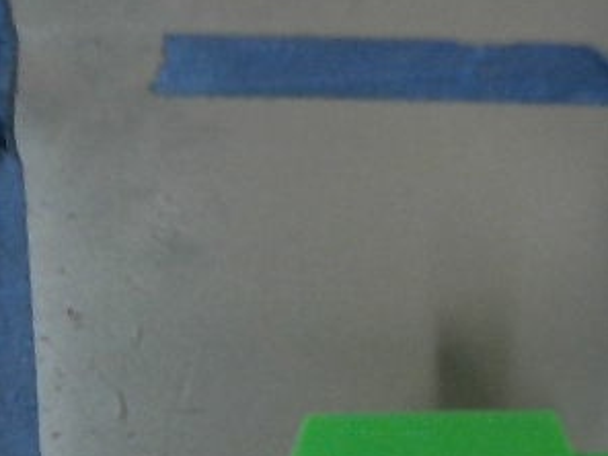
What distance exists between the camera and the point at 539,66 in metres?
0.159

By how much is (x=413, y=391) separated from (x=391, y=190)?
0.037 m

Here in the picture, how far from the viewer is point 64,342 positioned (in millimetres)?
177

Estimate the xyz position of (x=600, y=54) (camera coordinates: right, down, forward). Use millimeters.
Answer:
(50, -29, 158)

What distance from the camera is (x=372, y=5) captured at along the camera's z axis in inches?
6.34

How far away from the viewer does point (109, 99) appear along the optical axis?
0.553 feet

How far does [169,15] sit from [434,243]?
0.193ft

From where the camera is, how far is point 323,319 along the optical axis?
0.559 feet

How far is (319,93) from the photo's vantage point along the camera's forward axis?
164 millimetres

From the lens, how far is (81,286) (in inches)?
6.87

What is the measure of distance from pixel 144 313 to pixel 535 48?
0.270 feet

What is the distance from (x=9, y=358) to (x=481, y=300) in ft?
0.279

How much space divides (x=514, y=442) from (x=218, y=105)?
0.076 m

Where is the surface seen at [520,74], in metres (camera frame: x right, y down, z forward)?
(0.037, -0.026, 0.160)

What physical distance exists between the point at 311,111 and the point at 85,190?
4.1 cm

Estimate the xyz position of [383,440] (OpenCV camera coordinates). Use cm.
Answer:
(1.1, 3.0, 13.5)

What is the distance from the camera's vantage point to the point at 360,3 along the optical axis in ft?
0.529

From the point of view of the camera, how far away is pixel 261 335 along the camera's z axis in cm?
17.2
